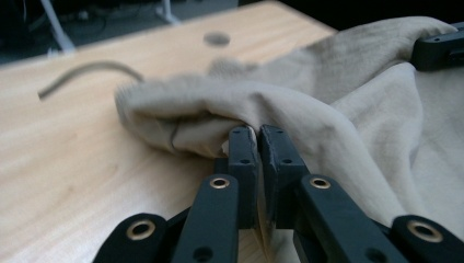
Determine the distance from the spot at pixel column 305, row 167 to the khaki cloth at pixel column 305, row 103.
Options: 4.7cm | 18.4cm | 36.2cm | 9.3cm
4.7cm
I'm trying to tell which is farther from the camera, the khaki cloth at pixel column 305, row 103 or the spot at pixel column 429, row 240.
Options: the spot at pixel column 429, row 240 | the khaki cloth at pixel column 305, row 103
the khaki cloth at pixel column 305, row 103
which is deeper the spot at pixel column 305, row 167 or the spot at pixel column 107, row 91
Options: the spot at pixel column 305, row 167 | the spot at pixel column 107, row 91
the spot at pixel column 107, row 91
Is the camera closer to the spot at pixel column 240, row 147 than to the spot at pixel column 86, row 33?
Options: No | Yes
Yes
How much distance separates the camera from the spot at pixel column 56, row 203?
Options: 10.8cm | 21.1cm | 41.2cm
21.1cm
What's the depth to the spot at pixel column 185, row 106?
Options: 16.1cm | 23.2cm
16.1cm
